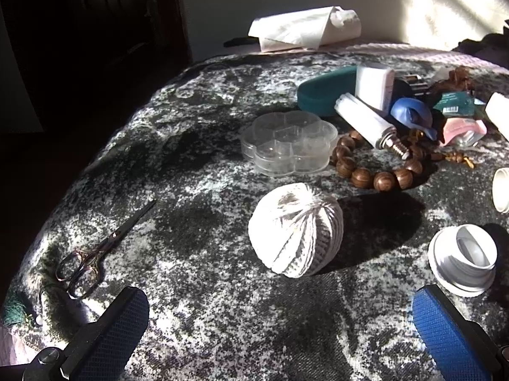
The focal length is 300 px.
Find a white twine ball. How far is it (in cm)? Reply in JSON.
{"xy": [297, 222], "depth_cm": 19.4}
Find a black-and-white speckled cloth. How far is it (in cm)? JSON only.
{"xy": [247, 359], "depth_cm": 16.9}
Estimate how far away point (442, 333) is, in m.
0.082
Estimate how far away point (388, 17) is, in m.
0.650
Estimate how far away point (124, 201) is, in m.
0.284
